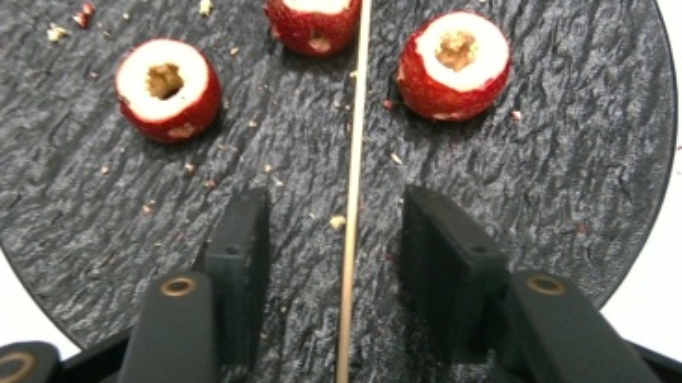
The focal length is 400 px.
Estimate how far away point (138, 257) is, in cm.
11.5
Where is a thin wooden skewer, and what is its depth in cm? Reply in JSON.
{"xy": [357, 125], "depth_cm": 12.8}
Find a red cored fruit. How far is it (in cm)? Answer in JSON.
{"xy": [454, 66], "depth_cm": 11.7}
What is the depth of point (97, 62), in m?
0.13
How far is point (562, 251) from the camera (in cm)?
10.7
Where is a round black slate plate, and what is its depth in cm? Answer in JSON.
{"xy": [106, 201], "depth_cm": 12.1}
